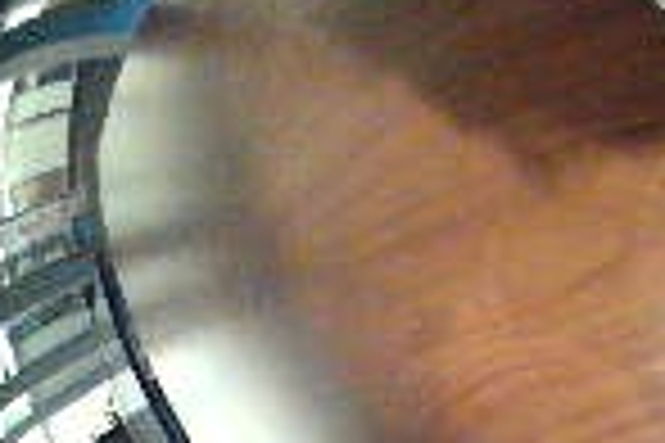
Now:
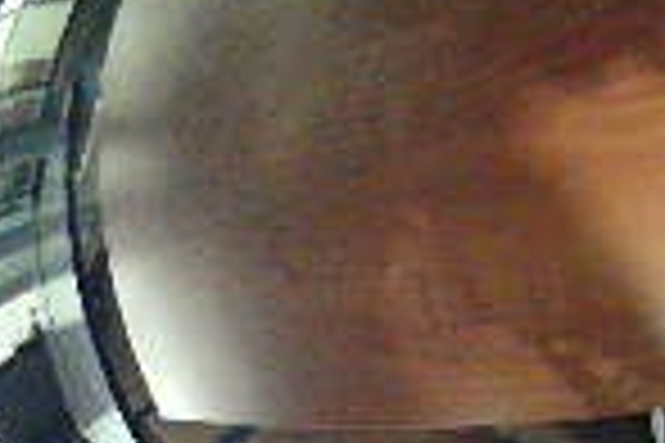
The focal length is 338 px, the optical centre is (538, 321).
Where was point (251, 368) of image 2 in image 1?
out of view
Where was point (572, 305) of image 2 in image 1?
out of view
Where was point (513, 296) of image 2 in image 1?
out of view
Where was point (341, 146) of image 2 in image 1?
out of view
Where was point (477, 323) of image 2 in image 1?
out of view
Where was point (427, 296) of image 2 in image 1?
out of view
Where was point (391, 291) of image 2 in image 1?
out of view
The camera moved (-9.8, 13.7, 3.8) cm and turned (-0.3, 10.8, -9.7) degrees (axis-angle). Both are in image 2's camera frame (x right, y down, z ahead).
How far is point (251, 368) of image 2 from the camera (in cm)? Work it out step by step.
In image 1: out of view, so can't triangulate
Depth by eye: about 16.3 cm
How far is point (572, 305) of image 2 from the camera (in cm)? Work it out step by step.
In image 1: out of view, so can't triangulate
Depth by eye: about 12.6 cm
